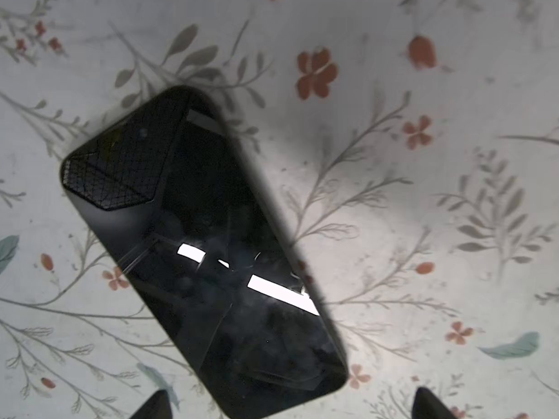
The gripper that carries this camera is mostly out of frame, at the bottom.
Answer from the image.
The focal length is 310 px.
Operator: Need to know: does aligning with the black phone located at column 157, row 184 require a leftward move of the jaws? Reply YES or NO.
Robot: YES
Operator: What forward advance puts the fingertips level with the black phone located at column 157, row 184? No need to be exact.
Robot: About 5 cm.
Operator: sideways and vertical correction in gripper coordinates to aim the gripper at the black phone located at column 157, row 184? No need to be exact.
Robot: Left by 5 cm, up by 5 cm.
